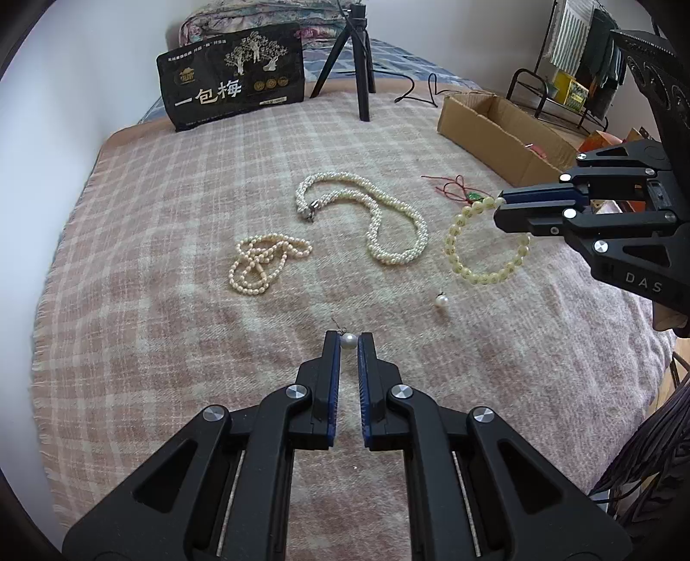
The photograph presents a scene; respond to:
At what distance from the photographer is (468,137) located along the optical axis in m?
0.29

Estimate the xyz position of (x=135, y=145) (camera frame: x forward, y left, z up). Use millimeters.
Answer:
(311, 367, 221)

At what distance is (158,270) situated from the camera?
0.18m

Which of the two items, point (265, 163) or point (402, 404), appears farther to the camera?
point (265, 163)

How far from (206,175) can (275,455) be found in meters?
0.29

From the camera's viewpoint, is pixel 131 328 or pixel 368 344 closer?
pixel 368 344

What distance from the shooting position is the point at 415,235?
222 millimetres

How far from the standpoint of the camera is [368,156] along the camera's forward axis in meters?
0.28

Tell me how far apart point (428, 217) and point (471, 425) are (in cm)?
20.0

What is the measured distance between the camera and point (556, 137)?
292mm

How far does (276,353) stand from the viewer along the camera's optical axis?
0.16 meters

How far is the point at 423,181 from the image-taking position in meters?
0.26

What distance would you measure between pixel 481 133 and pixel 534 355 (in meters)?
0.27

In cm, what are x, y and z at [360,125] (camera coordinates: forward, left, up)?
(33.0, -1.9, 20.4)

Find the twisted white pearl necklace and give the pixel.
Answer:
(380,225)

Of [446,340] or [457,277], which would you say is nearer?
[446,340]

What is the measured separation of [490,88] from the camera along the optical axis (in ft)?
5.00

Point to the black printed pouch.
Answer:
(233, 93)

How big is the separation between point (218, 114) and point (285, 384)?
0.40m

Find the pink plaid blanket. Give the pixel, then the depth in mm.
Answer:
[173, 302], 172 mm
